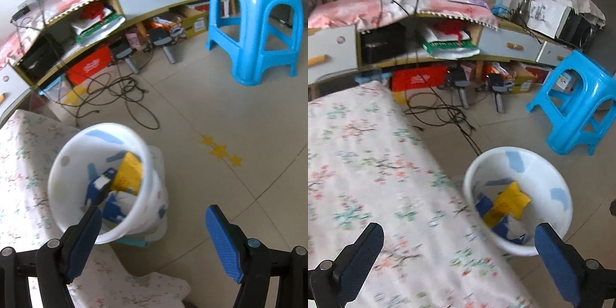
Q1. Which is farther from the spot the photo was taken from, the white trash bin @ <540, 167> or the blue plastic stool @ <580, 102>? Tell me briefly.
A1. Farther: the blue plastic stool

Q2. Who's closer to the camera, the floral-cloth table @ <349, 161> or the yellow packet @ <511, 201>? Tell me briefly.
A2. The floral-cloth table is closest.

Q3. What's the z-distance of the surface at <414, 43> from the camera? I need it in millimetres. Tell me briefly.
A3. Its depth is about 792 mm.

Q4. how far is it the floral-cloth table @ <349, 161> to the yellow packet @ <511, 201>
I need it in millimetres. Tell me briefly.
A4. They're about 292 mm apart.

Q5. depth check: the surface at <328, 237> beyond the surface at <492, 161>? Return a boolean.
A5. False

